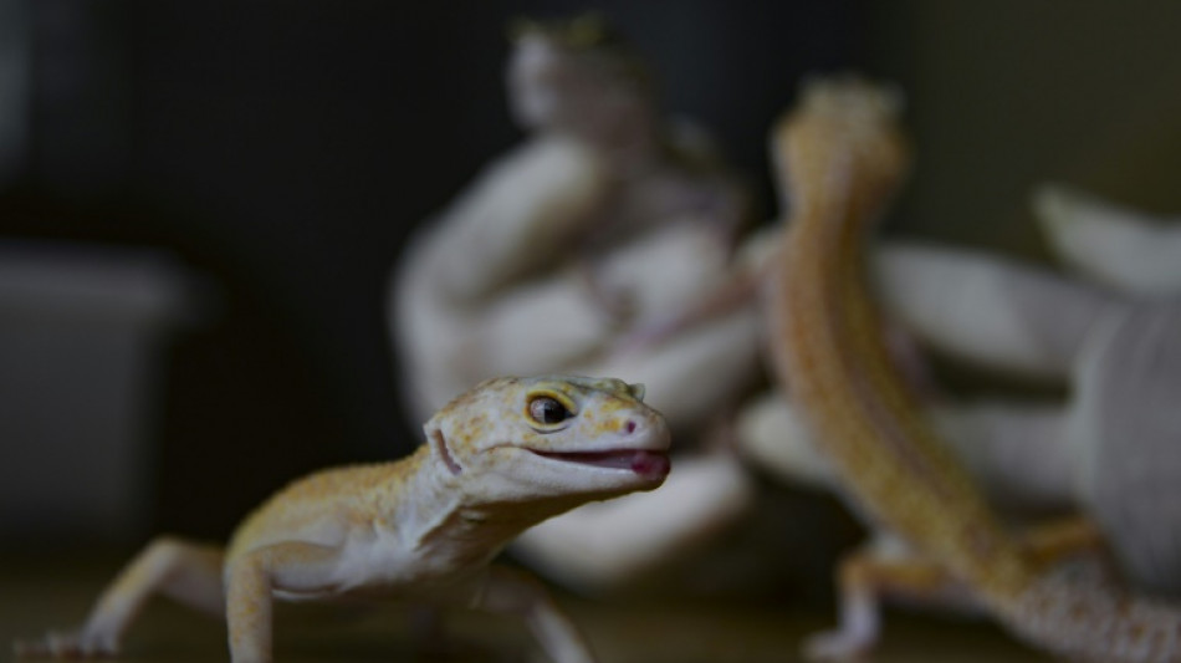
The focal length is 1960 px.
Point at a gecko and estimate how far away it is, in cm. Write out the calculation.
Location: (409, 520)
Edges: (21, 654), (668, 431)
Span in the image = √((668 - 21)² + (654 - 431)²) = 684 px
True span ≈ 8.0 cm
Depth = focal length × true span / span in the image = 1960 × 8.0 / 684 = 22.9 cm
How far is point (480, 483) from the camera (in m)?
0.216
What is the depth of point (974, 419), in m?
0.338
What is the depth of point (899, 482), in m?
0.306
